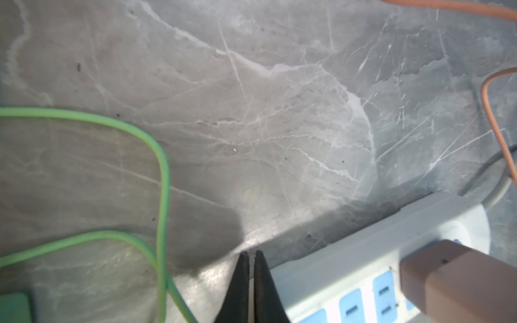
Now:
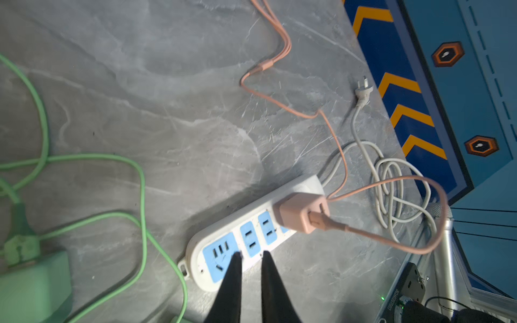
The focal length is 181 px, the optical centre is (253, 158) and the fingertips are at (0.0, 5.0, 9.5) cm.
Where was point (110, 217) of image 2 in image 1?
[106, 239]
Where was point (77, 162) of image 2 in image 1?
[46, 124]
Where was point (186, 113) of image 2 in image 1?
[260, 47]
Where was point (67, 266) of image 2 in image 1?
[28, 318]
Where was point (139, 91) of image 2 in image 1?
out of view
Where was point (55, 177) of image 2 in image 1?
[3, 151]
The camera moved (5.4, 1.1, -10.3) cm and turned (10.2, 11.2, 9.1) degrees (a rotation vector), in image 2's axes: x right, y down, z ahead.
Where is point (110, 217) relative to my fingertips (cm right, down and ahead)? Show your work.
Match in image 1: (106, 239)
Lens distortion: small
Without the rotation = (106, 239) rotated by (-10.2, -11.2, -9.1) degrees = (32, 342)
Parallax in y = 342 - 217 = 125 px
Pixels from centre = 342 - 158 = 184 px
Depth = (focal length * move down - pixels from centre * move ahead) / parallax = (181 * 1.1 - 184 * (-10.3)) / 125 = (199.1 - (-1895.2)) / 125 = 2094.3 / 125 = 16.8 cm
Right of the camera ≈ -13.2 cm
Down from the camera ≈ 5.2 cm
Offset = (right, down, depth) - fingertips = (-13.2, 5.2, 16.8) - (0.0, 5.0, 9.5) = (-13.2, 0.2, 7.3) cm
Between the fingers? no
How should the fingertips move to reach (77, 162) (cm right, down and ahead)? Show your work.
Match in image 1: (46, 124)
Lens distortion: small
Without the rotation = (46, 124) rotated by (-10.2, -11.2, -9.1) degrees = (-61, 198)
Parallax in x = -61 - 77 = -138 px
Pixels from centre = -61 - 253 = -314 px
Depth = (focal length * move right - pixels from centre * move ahead) / parallax = (181 * 5.4 - (-314) * (-10.3)) / (-138) = (977.4 - 3234.2) / (-138) = -2256.8 / (-138) = 16.4 cm
Right of the camera = (x - centre x) * depth / focal length = (77 - 253) * 16.4 / 181 = -15.9 cm
Down from the camera = (y - centre y) * depth / focal length = (162 - 158) * 16.4 / 181 = 0.4 cm
Offset = (right, down, depth) - fingertips = (-15.9, 0.4, 16.4) - (0.0, 5.0, 9.5) = (-15.9, -4.6, 6.9) cm
Between the fingers? no
